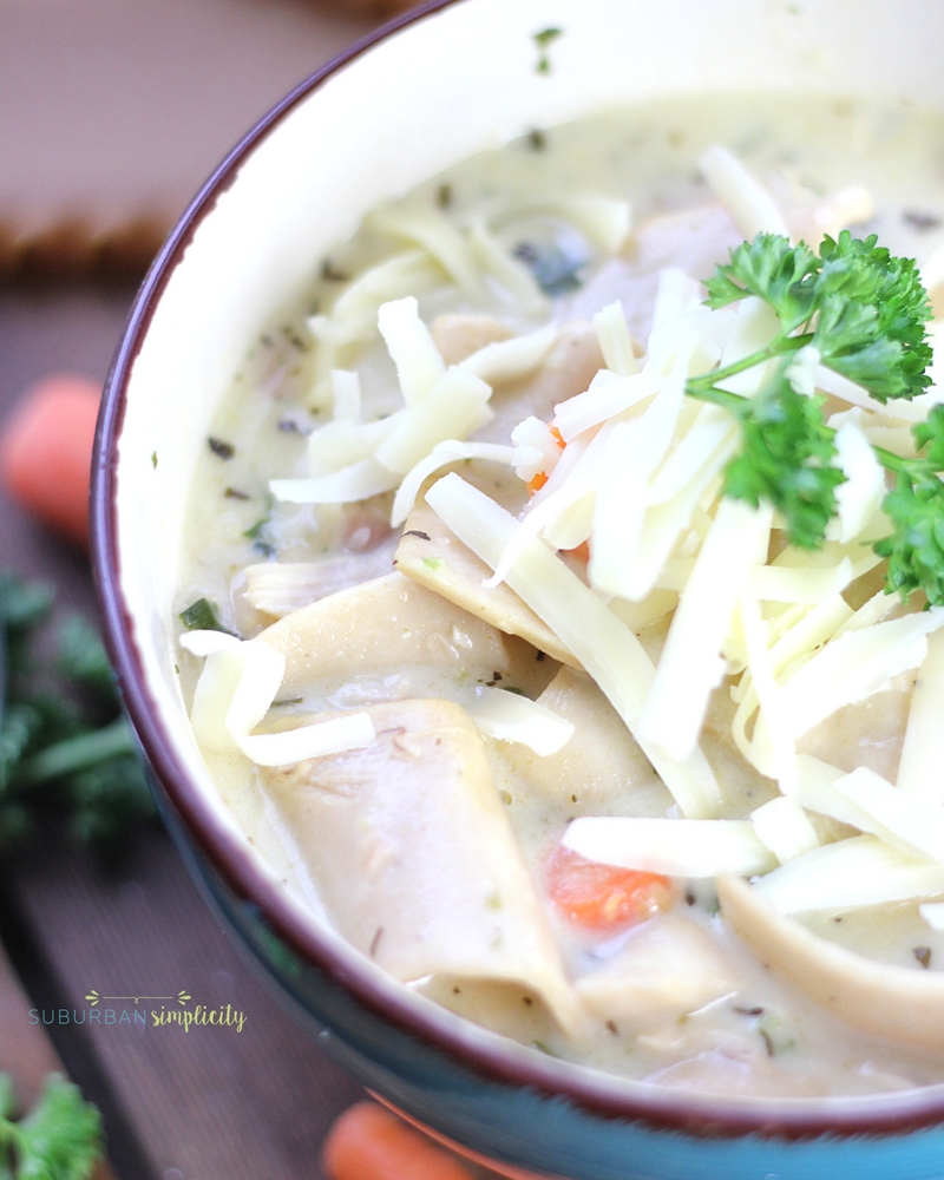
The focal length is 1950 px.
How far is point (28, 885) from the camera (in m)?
0.304
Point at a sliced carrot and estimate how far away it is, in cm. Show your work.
Pixel: (604, 891)
Endpoints: (548, 879), (669, 905)
Size in the image = sqrt((669 - 548)^2 + (905 - 879)^2) = 124 px
Physical size: about 1.5 cm
Distance from the camera = focal length * physical size / size in the image = 1950 * 1.5 / 124 = 23.6 cm
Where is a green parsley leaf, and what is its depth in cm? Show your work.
Pixel: (785, 459)
Endpoints: (761, 391), (815, 544)
Size in the image = sqrt((815 - 761)^2 + (544 - 391)^2) = 162 px
Physical size: about 2.0 cm
Distance from the camera = focal length * physical size / size in the image = 1950 * 2.0 / 162 = 24.1 cm
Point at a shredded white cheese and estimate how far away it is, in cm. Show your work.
Pixel: (253, 697)
Endpoints: (179, 641), (340, 752)
Size in the image = sqrt((340 - 179)^2 + (752 - 641)^2) = 196 px
Physical size: about 2.5 cm
Distance from the camera = focal length * physical size / size in the image = 1950 * 2.5 / 196 = 24.9 cm
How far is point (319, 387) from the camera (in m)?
0.296
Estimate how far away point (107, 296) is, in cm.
35.8
